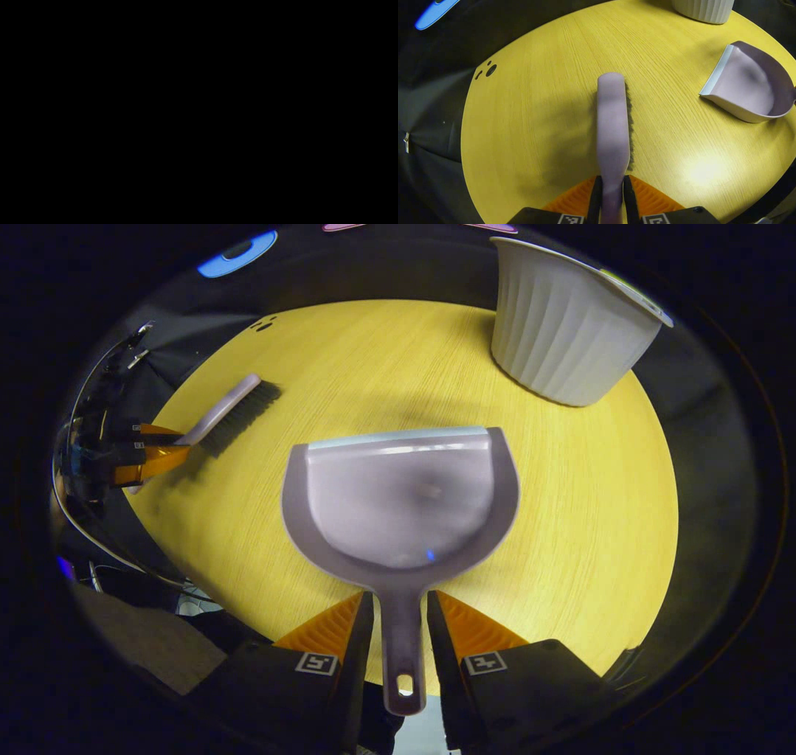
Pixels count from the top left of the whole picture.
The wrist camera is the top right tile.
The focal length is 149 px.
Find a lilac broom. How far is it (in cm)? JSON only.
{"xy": [613, 126], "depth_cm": 14.2}
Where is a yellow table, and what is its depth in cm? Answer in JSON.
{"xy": [534, 117], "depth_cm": 23.6}
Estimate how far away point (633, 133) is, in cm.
19.4
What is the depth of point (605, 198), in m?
0.118
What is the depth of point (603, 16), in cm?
34.5
